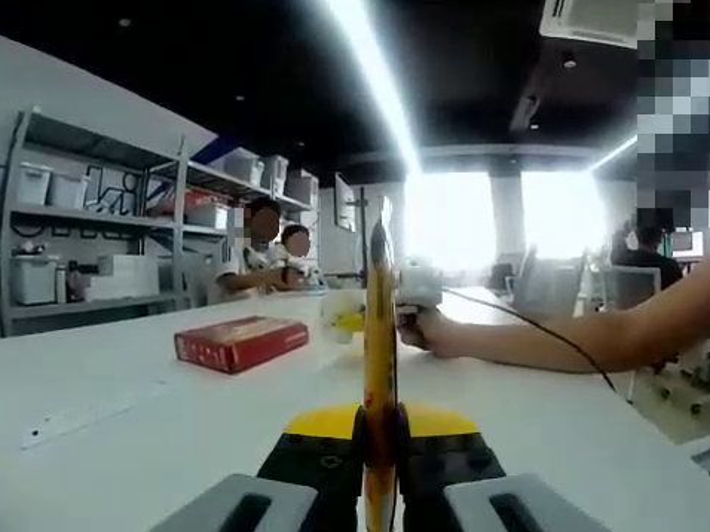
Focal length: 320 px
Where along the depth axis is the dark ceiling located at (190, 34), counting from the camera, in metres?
About 1.783 m from the camera.
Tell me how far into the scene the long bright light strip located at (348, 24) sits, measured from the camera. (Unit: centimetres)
It's about 178.6 cm away.
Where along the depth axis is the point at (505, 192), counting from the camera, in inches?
Depth: 177.9 in.
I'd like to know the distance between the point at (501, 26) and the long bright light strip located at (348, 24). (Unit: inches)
Just about 49.5 in.
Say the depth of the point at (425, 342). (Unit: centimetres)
Estimated at 51.1 cm.
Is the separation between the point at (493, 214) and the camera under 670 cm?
Yes
